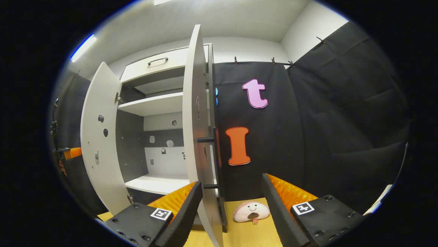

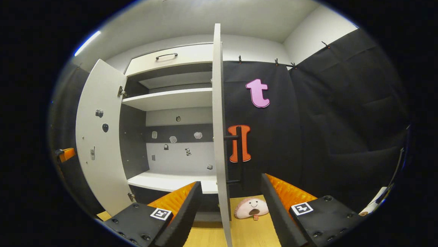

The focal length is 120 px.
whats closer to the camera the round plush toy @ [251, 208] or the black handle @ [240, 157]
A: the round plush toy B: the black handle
B
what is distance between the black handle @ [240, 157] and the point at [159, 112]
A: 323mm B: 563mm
B
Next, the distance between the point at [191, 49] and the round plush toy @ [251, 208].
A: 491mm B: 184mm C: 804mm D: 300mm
C
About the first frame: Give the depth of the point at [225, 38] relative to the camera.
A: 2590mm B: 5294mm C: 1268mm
C
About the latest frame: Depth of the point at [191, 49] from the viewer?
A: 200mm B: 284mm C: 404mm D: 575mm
C
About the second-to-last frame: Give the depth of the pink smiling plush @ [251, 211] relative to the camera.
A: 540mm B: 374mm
B
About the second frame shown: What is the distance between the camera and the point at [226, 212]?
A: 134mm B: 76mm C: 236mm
A
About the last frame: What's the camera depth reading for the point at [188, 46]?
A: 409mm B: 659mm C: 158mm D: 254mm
A
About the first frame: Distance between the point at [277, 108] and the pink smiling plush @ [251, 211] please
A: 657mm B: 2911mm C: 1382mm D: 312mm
A
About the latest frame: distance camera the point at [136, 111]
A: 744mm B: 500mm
B
